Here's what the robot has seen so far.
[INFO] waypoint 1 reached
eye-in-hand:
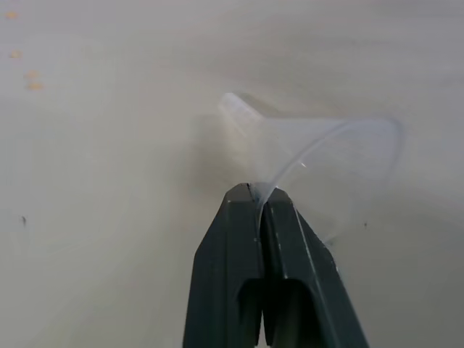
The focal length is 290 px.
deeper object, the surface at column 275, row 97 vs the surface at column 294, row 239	The surface at column 275, row 97.
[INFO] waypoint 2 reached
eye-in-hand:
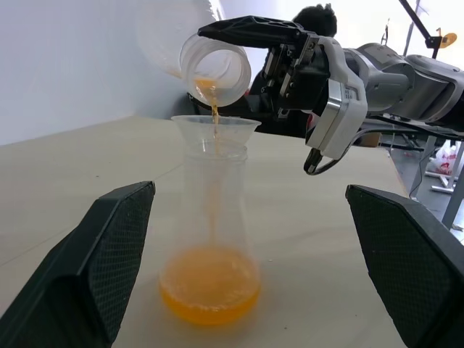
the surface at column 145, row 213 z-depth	93 millimeters.
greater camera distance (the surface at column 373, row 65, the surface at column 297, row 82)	The surface at column 373, row 65.
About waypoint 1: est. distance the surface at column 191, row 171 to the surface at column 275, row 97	58 millimeters.
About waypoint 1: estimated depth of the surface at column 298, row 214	71 millimeters.
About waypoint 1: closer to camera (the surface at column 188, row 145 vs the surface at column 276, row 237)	The surface at column 276, row 237.
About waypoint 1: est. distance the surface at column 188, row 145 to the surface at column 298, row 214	78 millimeters.
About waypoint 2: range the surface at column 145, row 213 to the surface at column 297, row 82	147 millimeters.
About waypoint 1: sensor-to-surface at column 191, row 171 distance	128 millimeters.
